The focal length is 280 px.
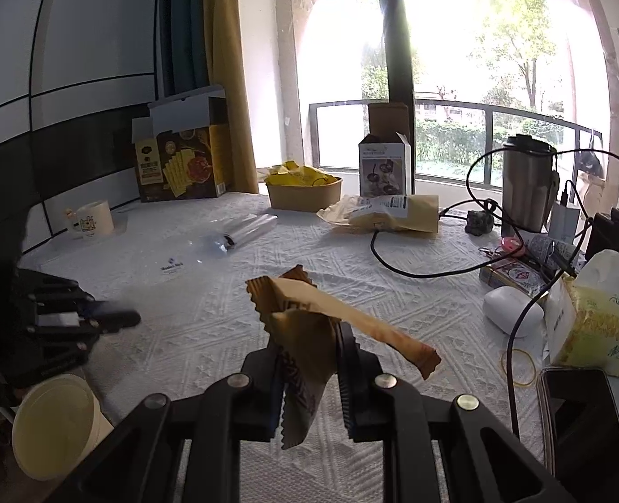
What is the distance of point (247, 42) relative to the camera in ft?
5.70

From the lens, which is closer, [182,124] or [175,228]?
[175,228]

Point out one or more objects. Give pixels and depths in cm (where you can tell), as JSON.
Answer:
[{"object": "white tablecloth", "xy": [216, 327], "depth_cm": 25.4}, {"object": "phone", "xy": [579, 408]}, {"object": "cracker box", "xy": [180, 166], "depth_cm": 74.5}, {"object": "steel tumbler", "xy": [527, 184], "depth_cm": 30.9}, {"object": "white earbud case", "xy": [513, 307], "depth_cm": 19.6}, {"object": "cream paper cup", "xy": [55, 426]}]

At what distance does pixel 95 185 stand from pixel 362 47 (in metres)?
2.26

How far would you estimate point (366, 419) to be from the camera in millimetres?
66

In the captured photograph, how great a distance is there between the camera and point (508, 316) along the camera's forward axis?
0.638 feet

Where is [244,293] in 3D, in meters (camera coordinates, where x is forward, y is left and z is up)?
(0.308, 0.074, -0.048)

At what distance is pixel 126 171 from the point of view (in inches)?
33.31

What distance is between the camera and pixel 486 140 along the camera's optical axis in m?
1.68

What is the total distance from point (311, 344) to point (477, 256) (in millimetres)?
335

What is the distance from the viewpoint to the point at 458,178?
195.6cm

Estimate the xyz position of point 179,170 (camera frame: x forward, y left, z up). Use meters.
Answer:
(0.752, 0.398, 0.250)

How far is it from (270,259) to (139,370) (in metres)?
0.23

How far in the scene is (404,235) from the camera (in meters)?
0.42

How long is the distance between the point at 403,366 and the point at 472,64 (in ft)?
7.76

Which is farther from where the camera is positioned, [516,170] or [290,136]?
[290,136]

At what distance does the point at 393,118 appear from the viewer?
51.9 cm

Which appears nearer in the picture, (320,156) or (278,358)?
(278,358)
